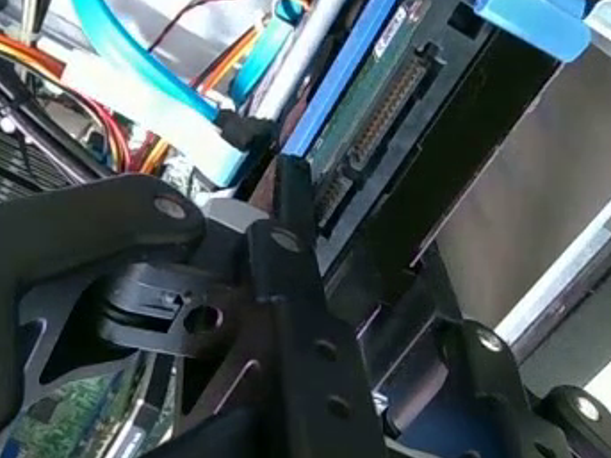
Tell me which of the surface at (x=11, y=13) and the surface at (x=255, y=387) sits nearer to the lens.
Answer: the surface at (x=255, y=387)
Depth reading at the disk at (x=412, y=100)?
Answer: 13.8 centimeters
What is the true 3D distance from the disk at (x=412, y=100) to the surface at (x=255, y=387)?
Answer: 7.2 centimeters
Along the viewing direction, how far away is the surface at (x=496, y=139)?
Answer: 13.7 centimeters
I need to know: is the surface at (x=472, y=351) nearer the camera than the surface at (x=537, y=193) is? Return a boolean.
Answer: true
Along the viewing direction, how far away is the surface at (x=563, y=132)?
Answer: 24.0 centimeters
